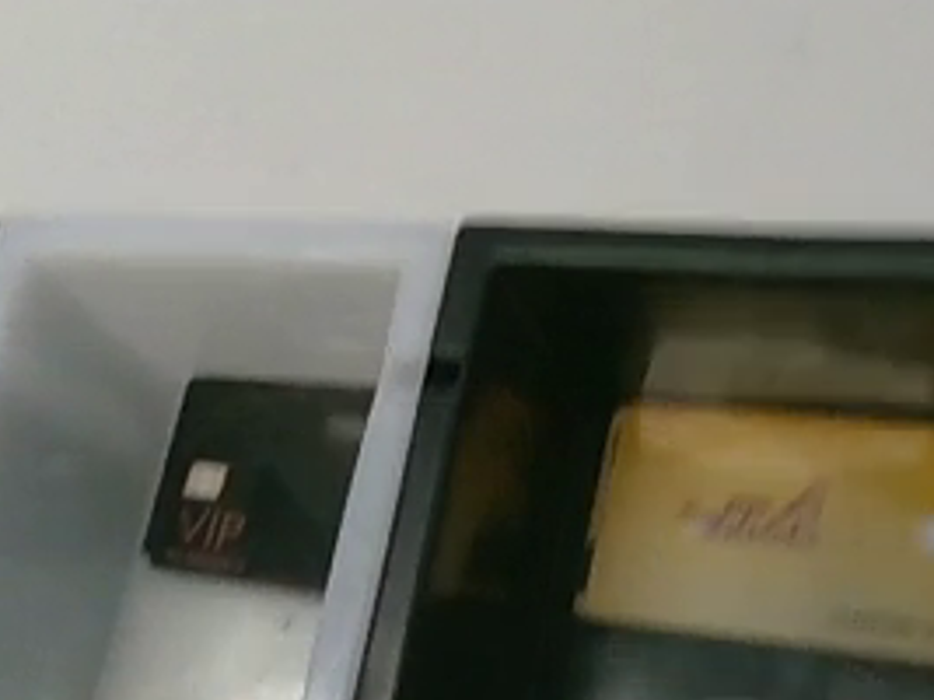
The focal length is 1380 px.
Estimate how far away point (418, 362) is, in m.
0.281
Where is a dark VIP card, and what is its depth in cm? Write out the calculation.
Pixel: (250, 502)
Opposite edges: (231, 575), (279, 381)
Apparent size = √((279 − 231)² + (575 − 381)²) = 200 px
True size ≈ 5.4 cm
Distance from the camera = focal length × true size / apparent size = 1380 × 5.4 / 200 = 37.3 cm
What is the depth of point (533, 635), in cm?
32.1
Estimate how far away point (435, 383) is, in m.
0.278
